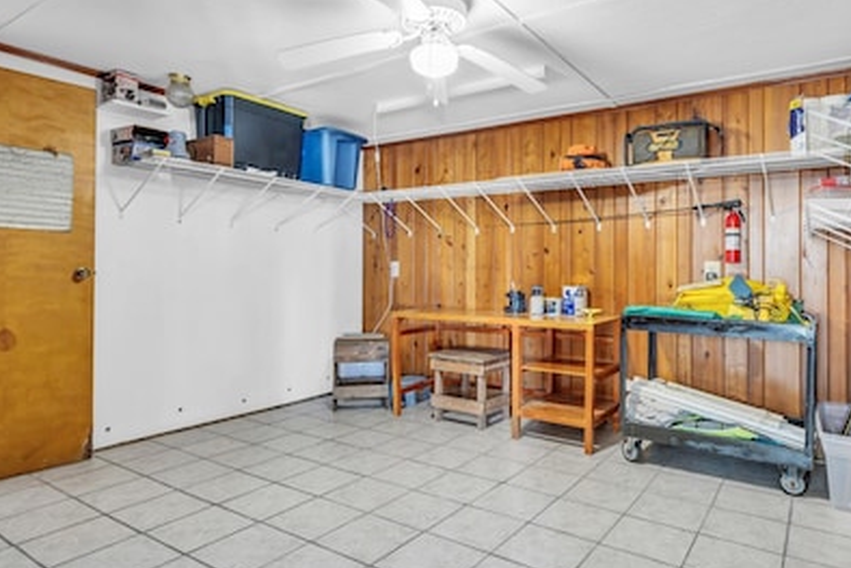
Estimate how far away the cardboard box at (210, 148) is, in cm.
349.2
